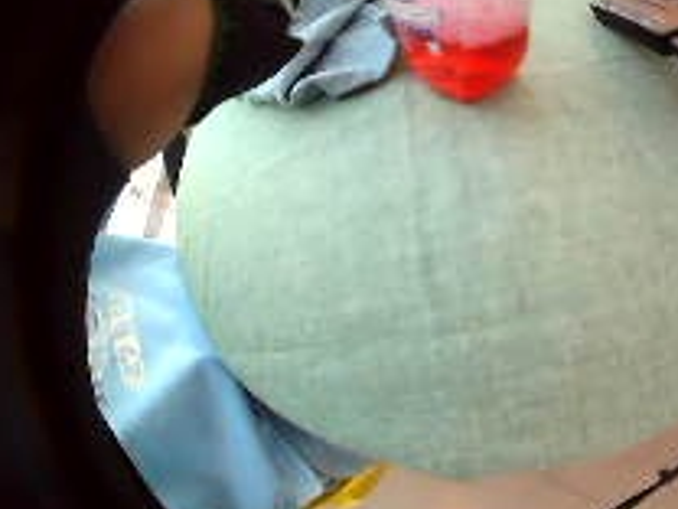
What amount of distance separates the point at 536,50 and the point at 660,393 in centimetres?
21.6

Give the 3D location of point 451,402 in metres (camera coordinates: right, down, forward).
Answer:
(0.042, 0.067, 0.100)

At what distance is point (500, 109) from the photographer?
0.111m

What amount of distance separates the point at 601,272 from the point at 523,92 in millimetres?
109

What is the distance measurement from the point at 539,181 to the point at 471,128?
4.8 centimetres

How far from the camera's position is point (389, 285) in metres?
0.126

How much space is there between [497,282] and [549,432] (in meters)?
0.073

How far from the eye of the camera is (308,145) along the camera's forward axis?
0.183m

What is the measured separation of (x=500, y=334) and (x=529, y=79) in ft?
0.476

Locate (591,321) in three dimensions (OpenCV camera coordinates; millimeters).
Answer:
(96, 31, 70)

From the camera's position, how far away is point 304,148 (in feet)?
0.603

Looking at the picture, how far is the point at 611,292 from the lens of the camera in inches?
2.60

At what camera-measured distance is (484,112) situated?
11.6 centimetres

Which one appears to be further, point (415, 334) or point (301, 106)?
point (301, 106)

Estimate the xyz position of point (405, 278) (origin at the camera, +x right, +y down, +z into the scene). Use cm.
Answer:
(3.1, 1.1, 12.2)

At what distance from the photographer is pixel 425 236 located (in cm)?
12.0

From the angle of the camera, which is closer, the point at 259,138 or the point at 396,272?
the point at 396,272

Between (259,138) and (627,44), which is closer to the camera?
(627,44)

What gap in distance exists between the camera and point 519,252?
0.093 m

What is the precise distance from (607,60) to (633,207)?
4.45 inches

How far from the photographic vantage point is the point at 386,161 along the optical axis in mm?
144
